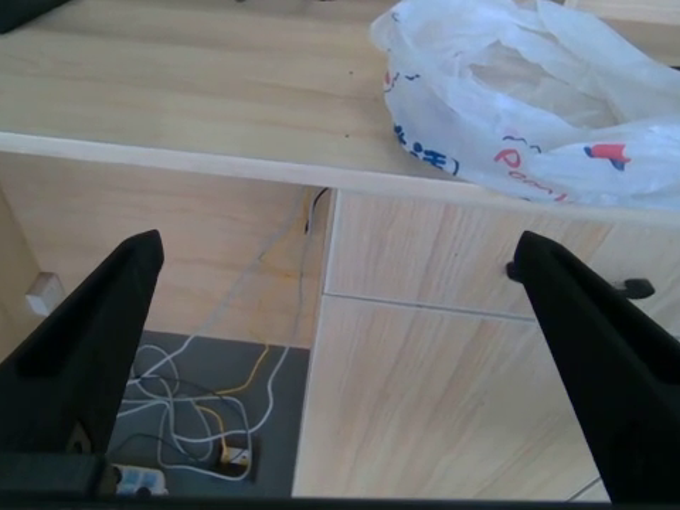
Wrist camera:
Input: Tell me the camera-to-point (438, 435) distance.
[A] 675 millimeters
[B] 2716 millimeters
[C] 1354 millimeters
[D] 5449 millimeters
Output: A
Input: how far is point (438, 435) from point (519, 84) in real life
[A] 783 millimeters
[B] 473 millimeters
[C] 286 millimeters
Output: B
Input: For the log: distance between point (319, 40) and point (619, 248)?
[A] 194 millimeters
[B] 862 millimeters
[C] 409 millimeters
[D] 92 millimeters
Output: C
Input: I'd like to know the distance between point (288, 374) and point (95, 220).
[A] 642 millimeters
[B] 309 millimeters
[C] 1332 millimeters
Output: A
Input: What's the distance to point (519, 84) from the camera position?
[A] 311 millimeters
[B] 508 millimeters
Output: B
